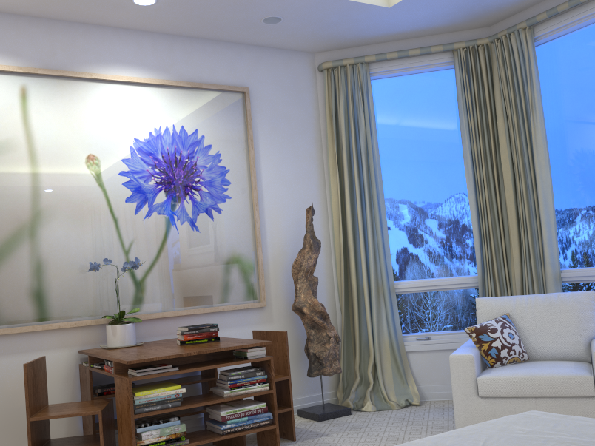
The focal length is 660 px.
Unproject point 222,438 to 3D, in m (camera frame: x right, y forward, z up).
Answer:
(-0.36, 3.07, -1.02)

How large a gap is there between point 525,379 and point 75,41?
308 centimetres

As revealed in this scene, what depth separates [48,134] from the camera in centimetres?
369

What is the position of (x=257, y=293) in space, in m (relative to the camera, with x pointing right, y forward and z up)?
(-0.26, 4.28, -0.46)

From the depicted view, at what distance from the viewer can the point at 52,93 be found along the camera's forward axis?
12.2 ft

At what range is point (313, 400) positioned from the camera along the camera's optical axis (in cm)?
441

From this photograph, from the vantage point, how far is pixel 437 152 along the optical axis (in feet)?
15.1

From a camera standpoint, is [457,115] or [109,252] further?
[457,115]

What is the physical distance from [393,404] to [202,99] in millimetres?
2340

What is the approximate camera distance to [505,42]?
432 centimetres

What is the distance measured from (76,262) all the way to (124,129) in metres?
0.85

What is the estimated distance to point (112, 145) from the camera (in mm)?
3878

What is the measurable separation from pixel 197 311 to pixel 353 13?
207 centimetres

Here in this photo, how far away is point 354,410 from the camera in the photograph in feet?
14.1

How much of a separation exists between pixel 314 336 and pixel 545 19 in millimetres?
2436

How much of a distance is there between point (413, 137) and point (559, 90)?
3.25ft

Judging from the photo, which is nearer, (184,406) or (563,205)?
(184,406)

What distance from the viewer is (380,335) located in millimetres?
4458

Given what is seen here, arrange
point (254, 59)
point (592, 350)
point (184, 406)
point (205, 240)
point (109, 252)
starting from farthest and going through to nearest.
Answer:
point (254, 59), point (205, 240), point (109, 252), point (592, 350), point (184, 406)

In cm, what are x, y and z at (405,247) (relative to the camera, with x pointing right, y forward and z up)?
(76, 461, -17)

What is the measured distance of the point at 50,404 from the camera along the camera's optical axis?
3.31 m

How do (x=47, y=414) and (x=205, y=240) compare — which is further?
(x=205, y=240)

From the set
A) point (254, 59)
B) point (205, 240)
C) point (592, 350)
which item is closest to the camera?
point (592, 350)
